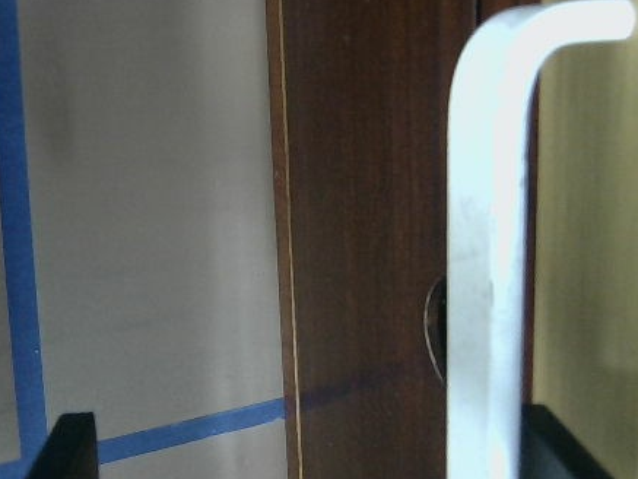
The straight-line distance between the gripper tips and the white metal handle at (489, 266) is 6.6 cm.
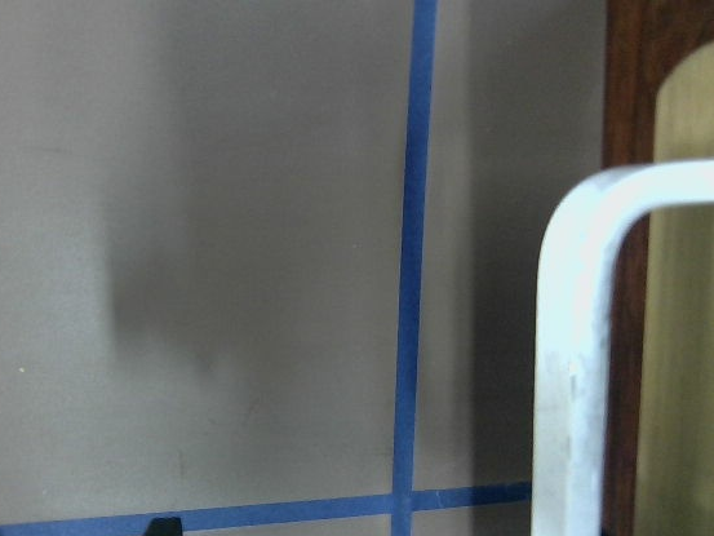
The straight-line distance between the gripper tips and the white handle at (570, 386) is 6.5 cm.
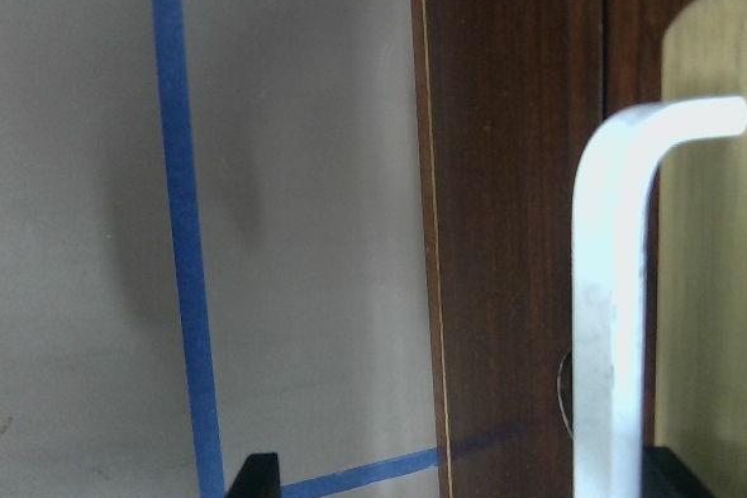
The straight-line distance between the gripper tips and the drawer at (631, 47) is 11.6 cm.
